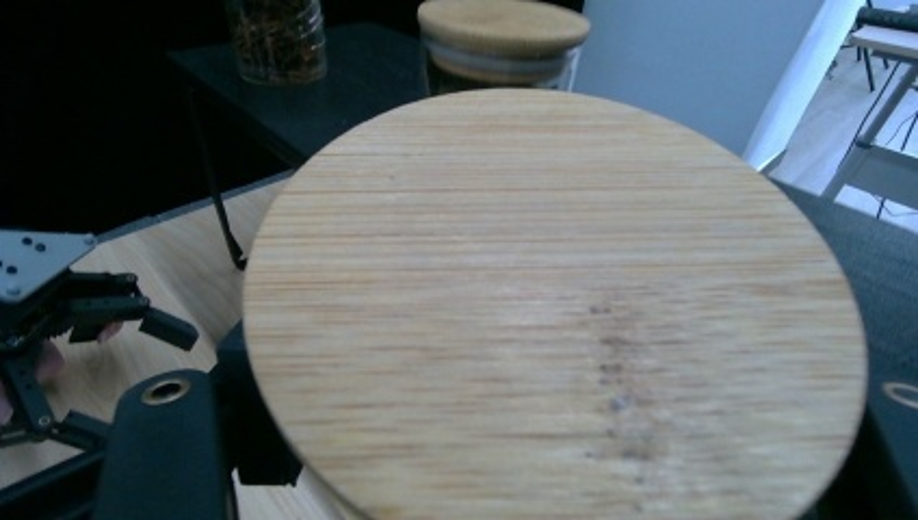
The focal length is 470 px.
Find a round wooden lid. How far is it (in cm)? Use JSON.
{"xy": [553, 315], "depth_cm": 6.6}
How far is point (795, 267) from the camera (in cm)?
7.2
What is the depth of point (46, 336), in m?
0.308
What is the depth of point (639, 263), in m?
0.072
